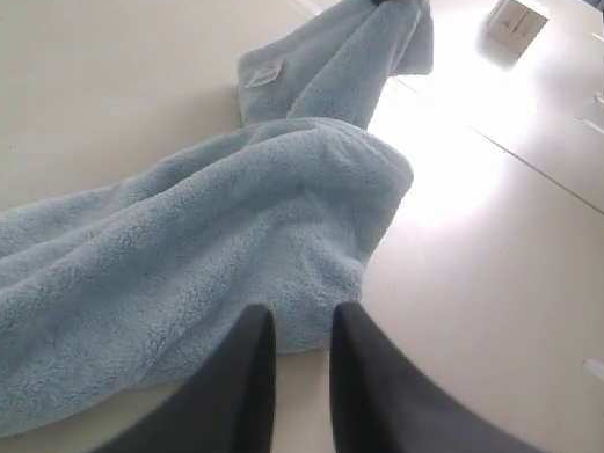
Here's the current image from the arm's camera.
How far from the small white box at x=516, y=16 is the towel at x=167, y=258? In metres, please. Use a full sentence.
Answer: As the crow flies, the towel at x=167, y=258 to the small white box at x=516, y=16 is 0.947 m.
Which is the closer of the two, the small white box at x=516, y=16 or the towel at x=167, y=258? Use a full sentence.
Answer: When the small white box at x=516, y=16 and the towel at x=167, y=258 are compared by distance to the camera, the closer is the towel.
Range to the point at x=189, y=275? In metres, please. Use a full sentence.
Answer: The distance between the lens and the point at x=189, y=275 is 0.315 m.
How far is the point at x=500, y=216 away from the point at x=211, y=48? In metres, please. Use a full sentence.
Answer: In the real scene, the point at x=500, y=216 and the point at x=211, y=48 are separated by 0.357 m, point to point.
Guess how far the point at x=576, y=262 is from the lens. In metres, please. Use a full sentence.
Answer: The distance between the lens and the point at x=576, y=262 is 0.605 m.
Which is nearer in depth, the point at x=211, y=48 or the point at x=49, y=72? Use a full sentence.
Answer: Weighing the point at x=211, y=48 against the point at x=49, y=72 for camera distance, the nearer is the point at x=49, y=72.
